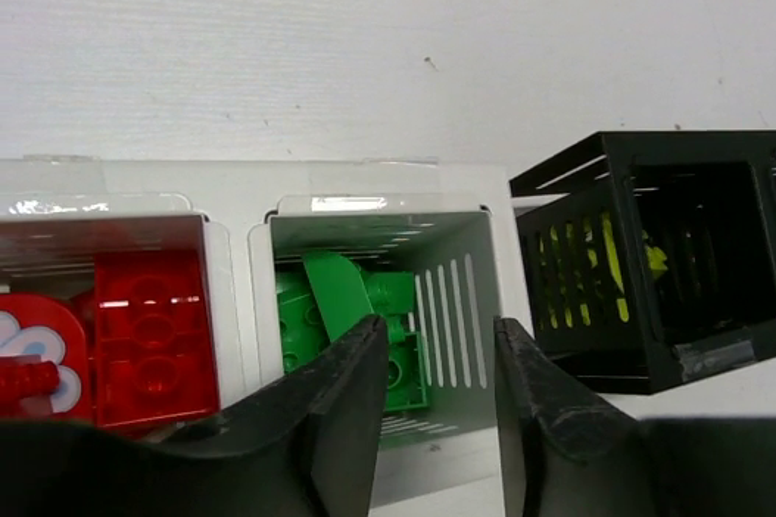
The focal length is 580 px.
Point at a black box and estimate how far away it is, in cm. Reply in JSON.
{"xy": [695, 255], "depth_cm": 30.3}
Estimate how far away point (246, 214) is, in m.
0.17
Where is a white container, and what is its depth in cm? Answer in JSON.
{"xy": [436, 221], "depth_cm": 20.6}
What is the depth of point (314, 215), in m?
0.18
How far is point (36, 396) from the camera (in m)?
0.17
